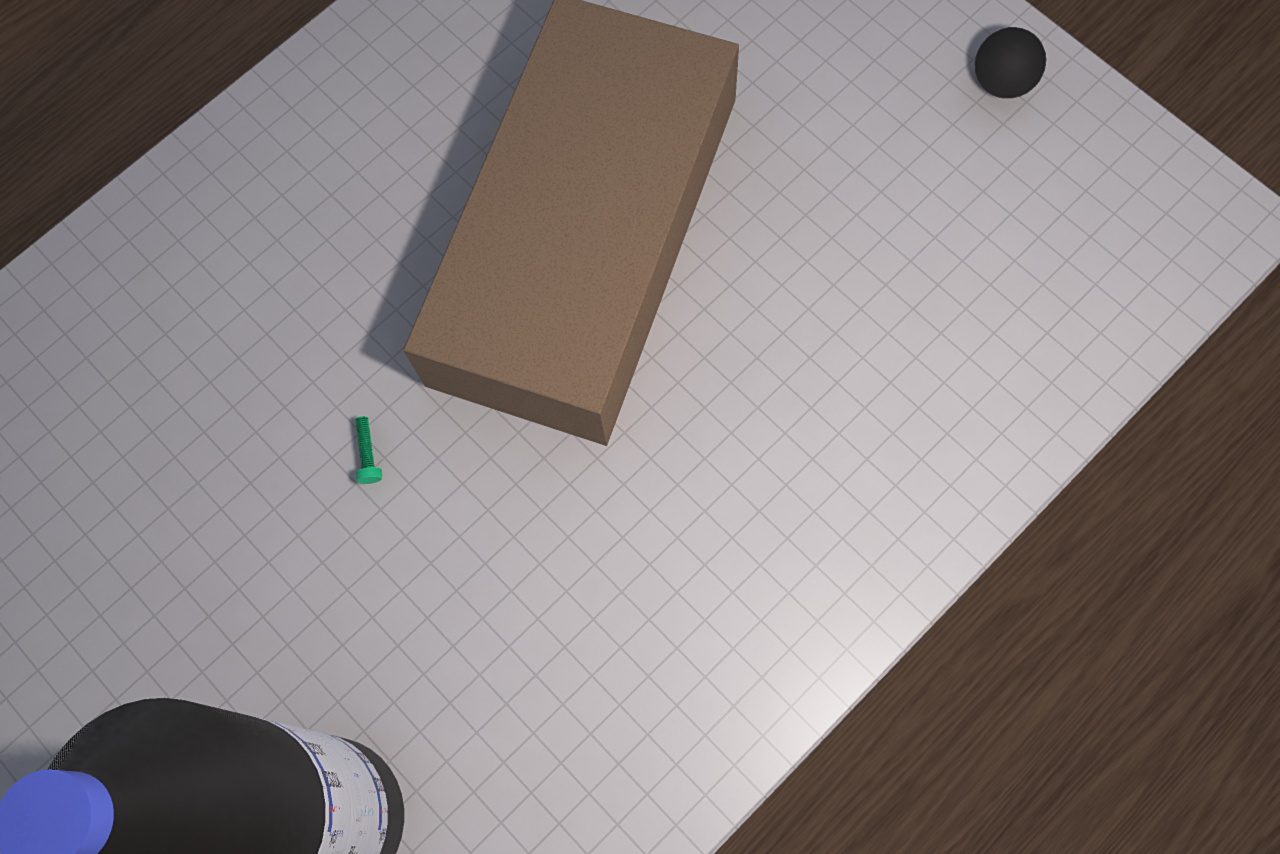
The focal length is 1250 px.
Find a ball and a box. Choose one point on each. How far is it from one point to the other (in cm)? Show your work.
Ball: at (1010, 62), depth ≈ 76.0 cm
Box: at (576, 219), depth ≈ 71.2 cm
Offset across the image ≈ 28.0 cm
Depth offset = 76.0 − 71.2 = 4.8 cm
Distance = √(offset across the image² + depth offset²) = √(28.0² + 4.8²) = 28.4 cm
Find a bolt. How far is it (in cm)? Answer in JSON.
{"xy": [366, 454], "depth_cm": 73.0}
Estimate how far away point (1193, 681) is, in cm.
141.9
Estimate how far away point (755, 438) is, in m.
0.735
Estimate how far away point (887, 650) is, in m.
0.696
